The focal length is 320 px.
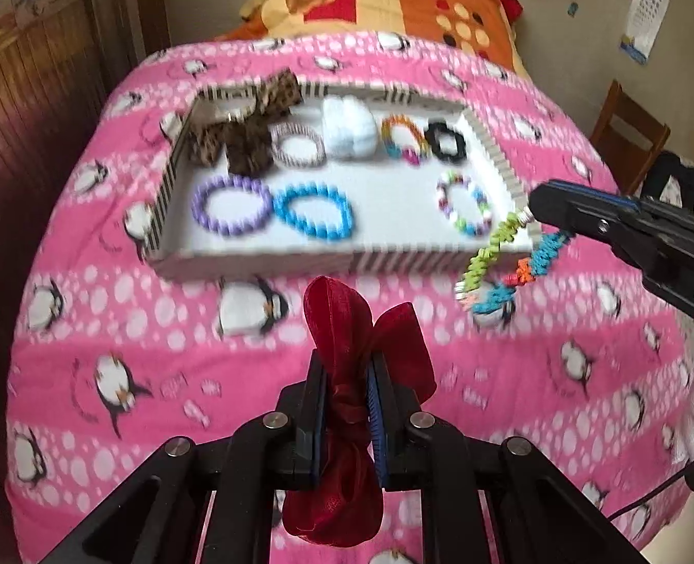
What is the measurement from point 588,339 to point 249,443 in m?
0.32

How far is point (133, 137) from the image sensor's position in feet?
0.88

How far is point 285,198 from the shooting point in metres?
0.26

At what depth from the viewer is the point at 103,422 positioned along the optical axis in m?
0.16

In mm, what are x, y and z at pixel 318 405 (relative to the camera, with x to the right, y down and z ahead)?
(-9, 36, 89)

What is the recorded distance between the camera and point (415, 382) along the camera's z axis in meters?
0.13

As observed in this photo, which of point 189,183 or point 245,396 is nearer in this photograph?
point 245,396

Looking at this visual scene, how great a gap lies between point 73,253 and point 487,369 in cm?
36.1

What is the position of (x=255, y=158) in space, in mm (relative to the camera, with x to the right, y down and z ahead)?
(-81, -110, 260)

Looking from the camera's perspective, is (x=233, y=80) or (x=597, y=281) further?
(x=233, y=80)

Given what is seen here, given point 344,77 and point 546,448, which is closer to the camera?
point 546,448

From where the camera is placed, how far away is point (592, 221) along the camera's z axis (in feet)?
0.32

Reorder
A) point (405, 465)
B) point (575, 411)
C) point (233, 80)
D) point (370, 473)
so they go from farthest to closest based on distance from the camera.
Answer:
point (233, 80) → point (575, 411) → point (370, 473) → point (405, 465)

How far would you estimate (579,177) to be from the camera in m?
0.38

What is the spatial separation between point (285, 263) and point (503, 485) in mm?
186

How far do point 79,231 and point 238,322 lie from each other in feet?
0.60

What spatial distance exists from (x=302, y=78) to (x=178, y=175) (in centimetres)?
21.7

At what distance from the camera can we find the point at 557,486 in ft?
0.17

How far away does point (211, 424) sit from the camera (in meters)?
0.17

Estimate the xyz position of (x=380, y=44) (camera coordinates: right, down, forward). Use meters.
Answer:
(0.050, -0.359, 0.381)

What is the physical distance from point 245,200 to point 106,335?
0.16 m

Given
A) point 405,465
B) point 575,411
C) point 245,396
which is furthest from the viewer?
point 575,411

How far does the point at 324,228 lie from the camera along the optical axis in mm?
247
